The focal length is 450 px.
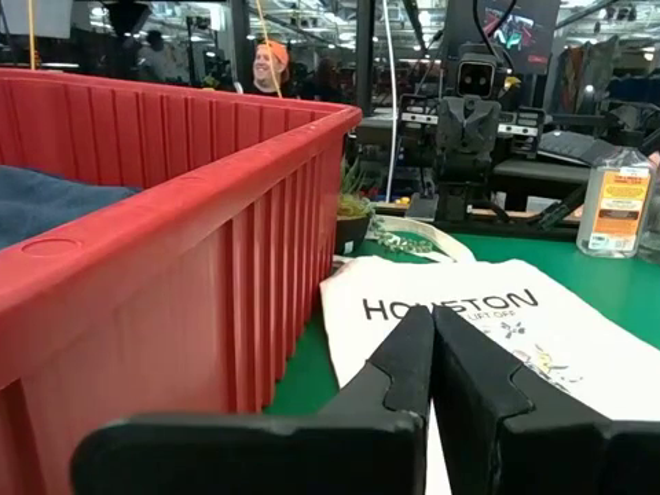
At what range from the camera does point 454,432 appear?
0.259 feet

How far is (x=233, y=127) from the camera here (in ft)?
1.871

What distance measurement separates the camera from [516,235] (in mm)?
696

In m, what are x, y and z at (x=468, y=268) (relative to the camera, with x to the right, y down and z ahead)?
(0.180, 0.028, 0.562)

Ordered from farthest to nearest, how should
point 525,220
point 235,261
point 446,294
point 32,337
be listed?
point 525,220 > point 446,294 > point 235,261 > point 32,337

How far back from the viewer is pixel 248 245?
0.796ft

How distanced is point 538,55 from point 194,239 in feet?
4.884

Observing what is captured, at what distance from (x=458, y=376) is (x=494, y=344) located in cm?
1.2

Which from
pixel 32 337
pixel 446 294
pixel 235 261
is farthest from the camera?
pixel 446 294

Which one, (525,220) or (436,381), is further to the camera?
(525,220)

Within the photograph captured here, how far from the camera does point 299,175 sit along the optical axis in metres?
0.342

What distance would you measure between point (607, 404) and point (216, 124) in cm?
51.7

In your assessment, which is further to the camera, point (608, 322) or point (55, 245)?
point (608, 322)

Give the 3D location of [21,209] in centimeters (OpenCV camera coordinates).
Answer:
(-23.4, -2.9, 36.3)

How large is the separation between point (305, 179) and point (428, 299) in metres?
0.214

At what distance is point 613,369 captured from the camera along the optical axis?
35.9cm

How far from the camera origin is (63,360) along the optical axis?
0.112 m

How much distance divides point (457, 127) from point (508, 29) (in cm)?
90.0

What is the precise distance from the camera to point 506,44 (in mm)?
1212

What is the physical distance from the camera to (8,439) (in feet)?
0.336

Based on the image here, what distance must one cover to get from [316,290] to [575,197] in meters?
0.511

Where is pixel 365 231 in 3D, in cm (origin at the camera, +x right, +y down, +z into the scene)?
(5.1, -2.2, 63.3)

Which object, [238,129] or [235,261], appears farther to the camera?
[238,129]
